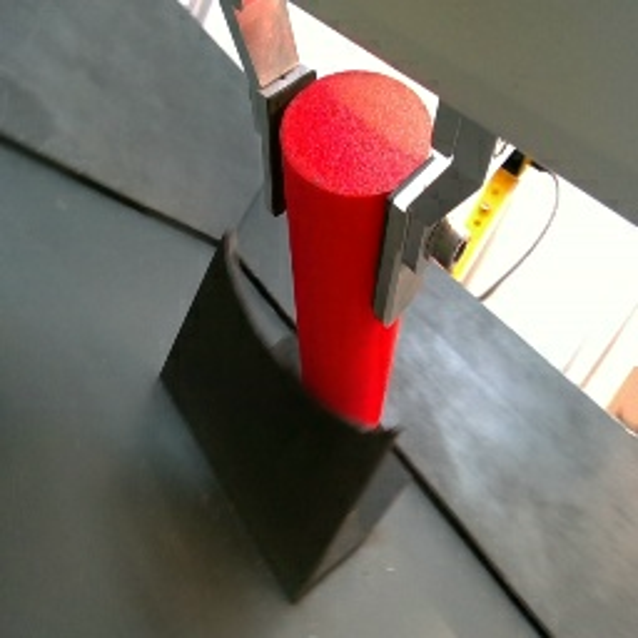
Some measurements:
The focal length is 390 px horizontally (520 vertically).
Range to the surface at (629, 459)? roughly 38.2 centimetres
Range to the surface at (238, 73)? roughly 54.2 centimetres
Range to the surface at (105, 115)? roughly 36.7 centimetres
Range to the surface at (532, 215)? roughly 55.4 centimetres
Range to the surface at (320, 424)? roughly 17.0 centimetres
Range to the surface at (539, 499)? roughly 35.7 centimetres
